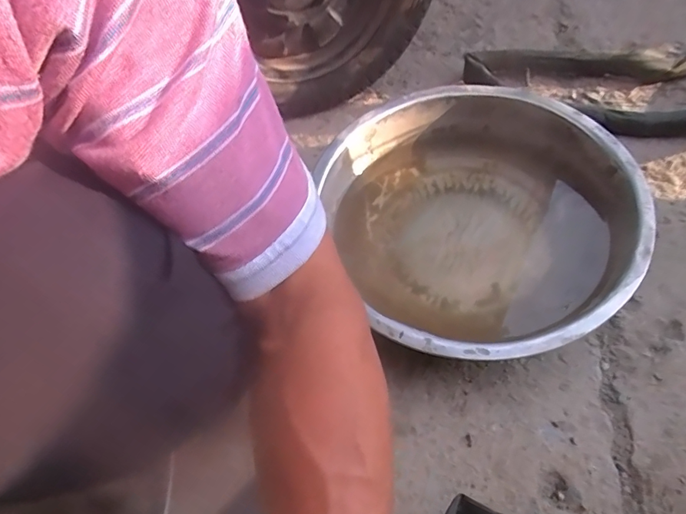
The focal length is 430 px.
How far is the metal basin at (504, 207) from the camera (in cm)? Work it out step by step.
Edge pixels: (328, 221), (655, 221)
Real size: about 40.3 cm
Apparent size = 655 - 328 = 327 px
Depth = focal length * real size / apparent size = 430 * 40.3 / 327 = 53.0 cm
